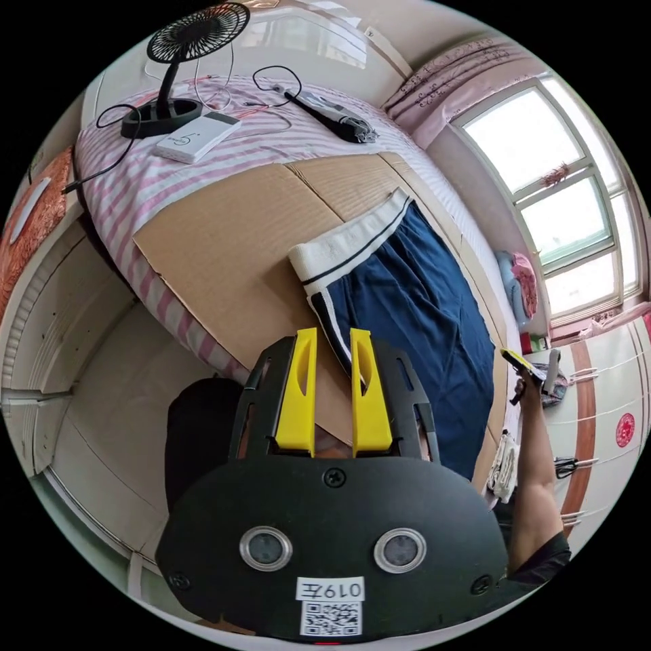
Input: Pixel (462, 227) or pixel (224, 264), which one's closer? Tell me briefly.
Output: Pixel (224, 264) is nearer the lens.
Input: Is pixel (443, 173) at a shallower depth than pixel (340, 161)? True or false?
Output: false
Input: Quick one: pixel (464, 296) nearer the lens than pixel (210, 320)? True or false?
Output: false
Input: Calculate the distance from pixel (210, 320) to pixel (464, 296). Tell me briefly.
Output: approx 102 centimetres
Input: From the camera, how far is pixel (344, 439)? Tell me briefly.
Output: Pixel (344, 439) sits about 34 centimetres away.
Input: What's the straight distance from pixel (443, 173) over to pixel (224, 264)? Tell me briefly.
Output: 349 centimetres or so.
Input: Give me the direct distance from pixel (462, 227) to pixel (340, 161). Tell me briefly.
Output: About 154 centimetres, straight-line.
